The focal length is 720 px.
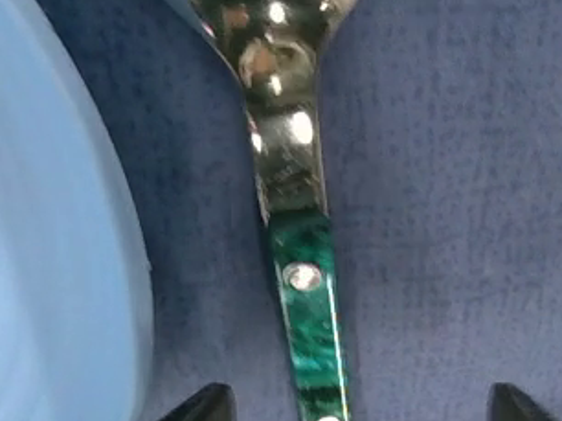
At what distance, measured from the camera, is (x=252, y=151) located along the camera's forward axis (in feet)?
0.421

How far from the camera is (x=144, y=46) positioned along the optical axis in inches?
4.64

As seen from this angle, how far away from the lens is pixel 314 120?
4.96 inches

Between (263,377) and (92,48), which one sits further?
(263,377)

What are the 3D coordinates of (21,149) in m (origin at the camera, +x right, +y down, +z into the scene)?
(-0.037, -0.008, 0.112)

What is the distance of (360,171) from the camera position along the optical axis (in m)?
0.136

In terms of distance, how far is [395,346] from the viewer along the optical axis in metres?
0.161

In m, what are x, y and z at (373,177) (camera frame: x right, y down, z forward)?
(0.018, -0.006, 0.137)

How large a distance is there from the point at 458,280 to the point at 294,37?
0.066 meters

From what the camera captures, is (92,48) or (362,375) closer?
(92,48)

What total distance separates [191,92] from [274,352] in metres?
0.061

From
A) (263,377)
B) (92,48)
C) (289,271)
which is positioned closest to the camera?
(92,48)

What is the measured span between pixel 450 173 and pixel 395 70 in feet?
0.082

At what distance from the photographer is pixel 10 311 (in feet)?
0.429

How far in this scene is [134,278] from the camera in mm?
115

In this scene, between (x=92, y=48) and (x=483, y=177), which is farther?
(x=483, y=177)

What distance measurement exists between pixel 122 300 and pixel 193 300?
0.029m

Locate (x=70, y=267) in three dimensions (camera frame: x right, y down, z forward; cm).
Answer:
(-3.3, 0.9, 12.0)

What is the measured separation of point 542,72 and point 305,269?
0.189 ft

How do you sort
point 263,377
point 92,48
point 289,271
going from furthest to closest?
point 263,377 > point 289,271 > point 92,48

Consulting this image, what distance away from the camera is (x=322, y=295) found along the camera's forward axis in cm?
14.4

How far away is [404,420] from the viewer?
17.6 centimetres
